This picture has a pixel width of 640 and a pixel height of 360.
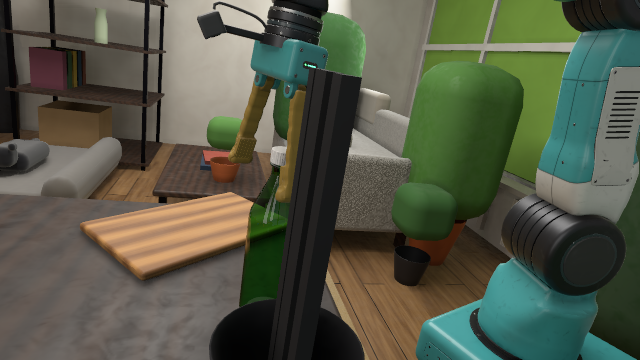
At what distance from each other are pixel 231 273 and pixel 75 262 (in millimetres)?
219

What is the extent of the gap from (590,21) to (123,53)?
15.436ft

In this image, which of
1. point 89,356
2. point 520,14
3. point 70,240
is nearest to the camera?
point 89,356

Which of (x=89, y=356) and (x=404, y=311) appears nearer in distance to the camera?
(x=89, y=356)

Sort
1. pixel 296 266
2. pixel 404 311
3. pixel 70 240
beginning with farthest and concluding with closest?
pixel 404 311 > pixel 70 240 > pixel 296 266

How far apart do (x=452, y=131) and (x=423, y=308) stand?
3.331 ft

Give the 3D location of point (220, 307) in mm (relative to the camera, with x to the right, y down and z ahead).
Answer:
(-130, 167, 510)

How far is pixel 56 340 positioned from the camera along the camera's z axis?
16.34 inches

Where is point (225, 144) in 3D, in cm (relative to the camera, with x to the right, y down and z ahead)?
(-54.0, -20.3, 222.4)

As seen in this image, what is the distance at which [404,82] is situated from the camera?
5.130 metres

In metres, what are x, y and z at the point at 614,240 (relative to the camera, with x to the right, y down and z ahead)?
(0.390, 0.080, 0.514)

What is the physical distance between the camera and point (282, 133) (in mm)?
3660

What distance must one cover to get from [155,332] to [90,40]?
394.3 centimetres

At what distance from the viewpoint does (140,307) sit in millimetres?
486

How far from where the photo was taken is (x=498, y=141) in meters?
2.281

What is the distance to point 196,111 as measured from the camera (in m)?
4.651

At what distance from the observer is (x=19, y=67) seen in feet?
13.475

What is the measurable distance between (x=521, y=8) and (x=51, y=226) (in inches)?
141.72

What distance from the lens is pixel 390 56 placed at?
195.95 inches

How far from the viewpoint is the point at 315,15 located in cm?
42.6

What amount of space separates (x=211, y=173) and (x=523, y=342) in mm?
2175

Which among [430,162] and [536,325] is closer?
[536,325]

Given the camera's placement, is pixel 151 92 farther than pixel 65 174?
Yes
